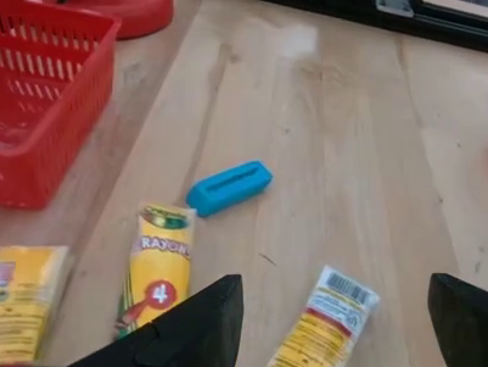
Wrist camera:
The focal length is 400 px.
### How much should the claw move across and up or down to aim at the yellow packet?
left: 3 millimetres / down: 68 millimetres

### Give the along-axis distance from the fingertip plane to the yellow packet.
roughly 61 millimetres

